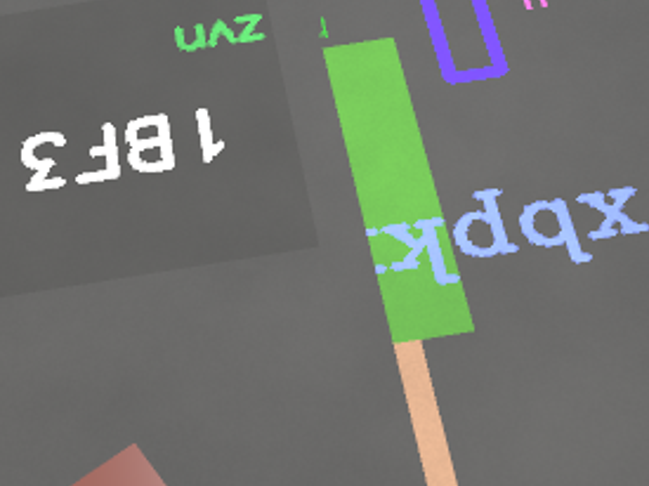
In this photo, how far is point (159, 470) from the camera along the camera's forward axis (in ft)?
0.715

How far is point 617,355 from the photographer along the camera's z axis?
234 millimetres

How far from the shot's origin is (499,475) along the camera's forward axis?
21.9 centimetres

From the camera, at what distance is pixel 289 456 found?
22.0 cm

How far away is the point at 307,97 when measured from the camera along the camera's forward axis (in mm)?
269

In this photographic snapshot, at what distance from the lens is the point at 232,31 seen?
0.279m

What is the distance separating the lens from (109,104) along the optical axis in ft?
0.877

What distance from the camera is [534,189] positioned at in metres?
0.255
